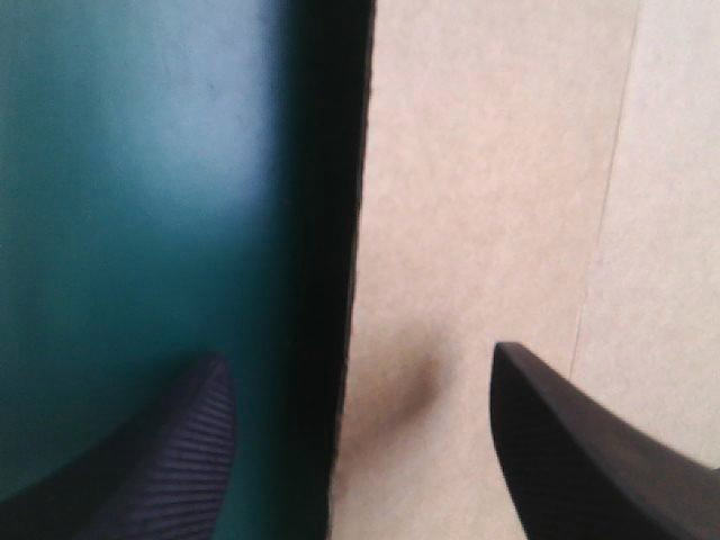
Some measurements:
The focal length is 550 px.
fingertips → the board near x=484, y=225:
5.0 centimetres
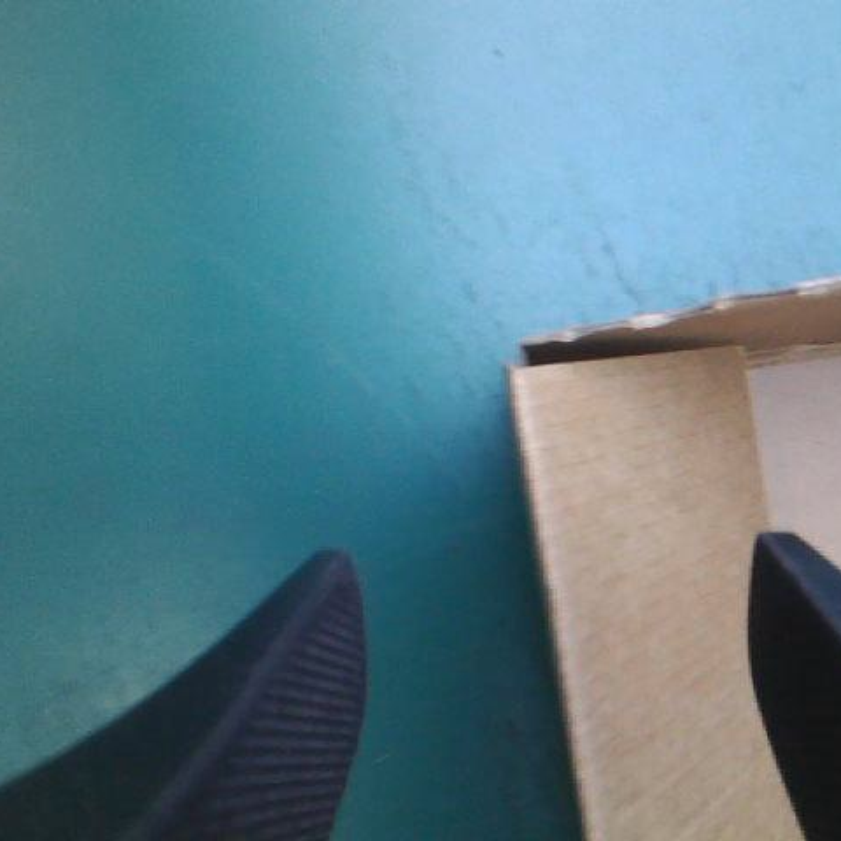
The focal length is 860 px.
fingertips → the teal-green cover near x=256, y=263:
20.2 centimetres
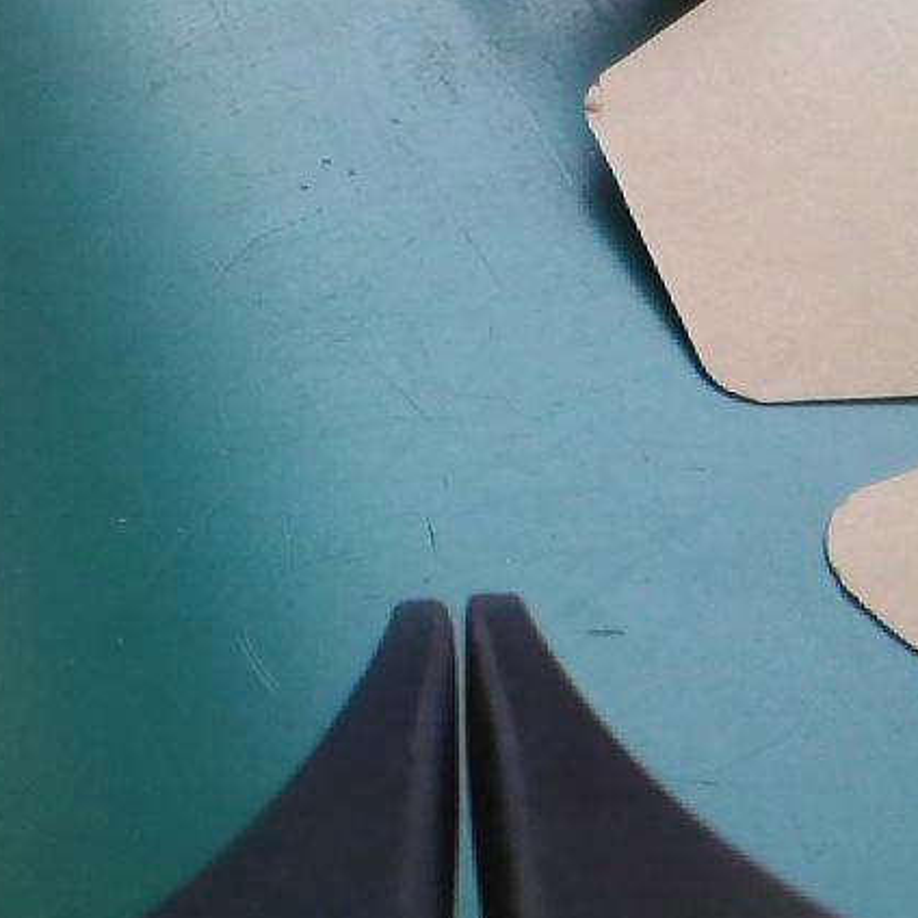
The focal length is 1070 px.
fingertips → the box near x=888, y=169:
23.4 centimetres
